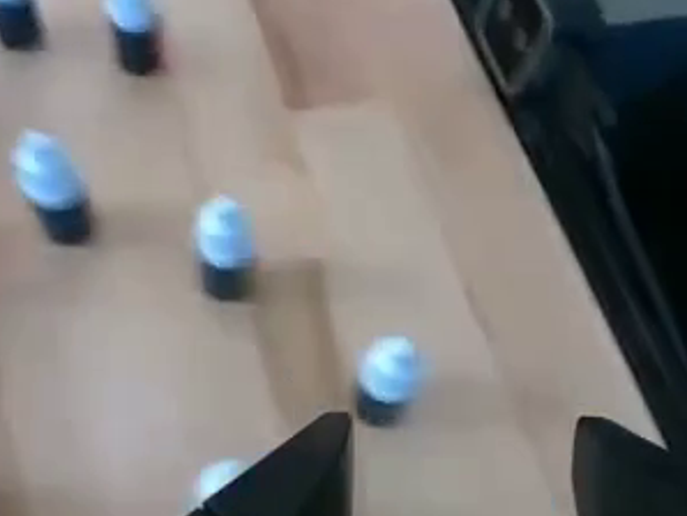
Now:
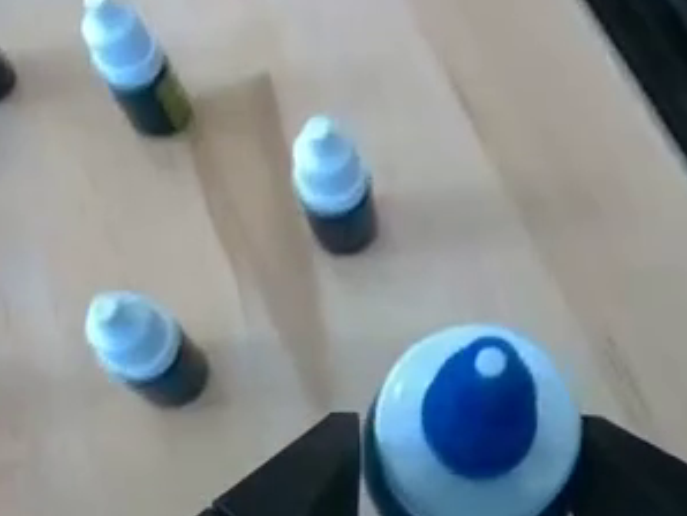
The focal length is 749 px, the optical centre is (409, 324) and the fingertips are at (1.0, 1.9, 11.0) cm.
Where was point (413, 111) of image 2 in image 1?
[436, 310]
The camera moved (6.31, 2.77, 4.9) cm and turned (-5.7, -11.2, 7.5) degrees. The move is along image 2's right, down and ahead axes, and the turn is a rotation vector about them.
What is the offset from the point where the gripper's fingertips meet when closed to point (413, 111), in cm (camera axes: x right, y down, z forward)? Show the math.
In image 1: (436, 310)
Lens distortion: small
Without the rotation = (436, 310) rotated by (5.7, 11.2, -7.5) degrees = (579, 220)
Parallax in x = 579 − 413 = 166 px
Pixels from centre = 579 − 409 = 170 px
Depth = (focal length × move right − pixels from centre × move ahead) / parallax = (749 × 6.31 − 170 × 4.9) / 166 = (4726.19 − 833) / 166 = 3893.19 / 166 = 23.5 cm
Right of the camera = (x − centre x) × depth / focal length = (413 − 409) × 23.5 / 749 = 0.1 cm
Down from the camera = (y − centre y) × depth / focal length = (111 − 324) × 23.5 / 749 = -6.7 cm
Offset = (right, down, depth) − fingertips = (0.1, -6.7, 23.5) − (1.0, 1.9, 11.0) = (-0.9, -8.6, 12.5) cm
Between the fingers? no
